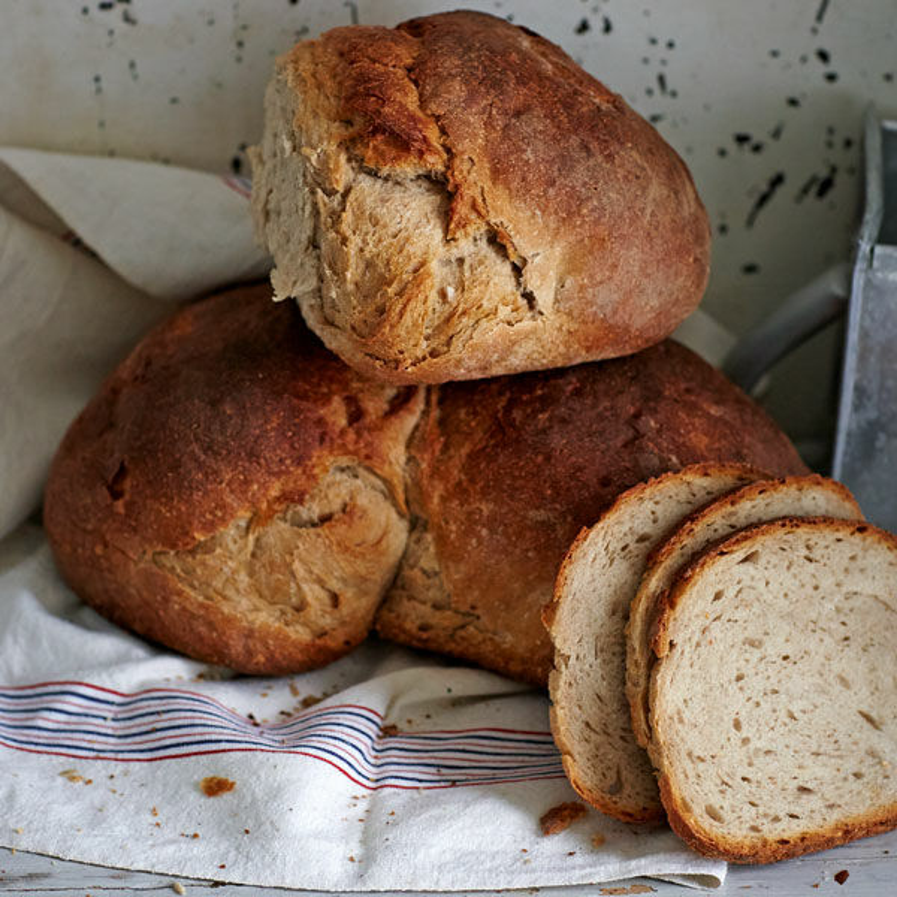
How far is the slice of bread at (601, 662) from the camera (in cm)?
63.1
